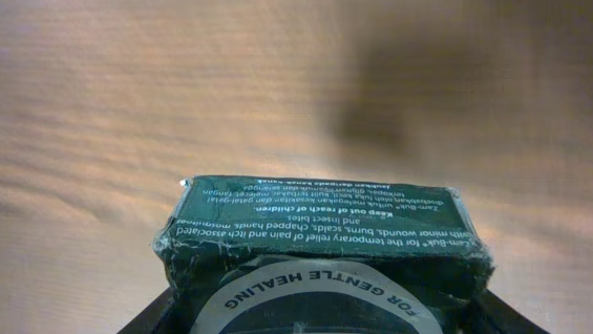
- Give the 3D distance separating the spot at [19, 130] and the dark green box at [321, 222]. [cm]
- 27.8 centimetres
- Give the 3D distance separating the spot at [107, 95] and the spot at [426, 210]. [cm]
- 23.0 centimetres
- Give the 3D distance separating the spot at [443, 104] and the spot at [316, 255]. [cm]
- 14.8 centimetres
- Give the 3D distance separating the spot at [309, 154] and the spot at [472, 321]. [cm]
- 14.1 centimetres
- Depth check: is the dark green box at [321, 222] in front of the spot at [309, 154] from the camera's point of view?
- Yes
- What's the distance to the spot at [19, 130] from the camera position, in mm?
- It's roughly 251 millimetres from the lens.
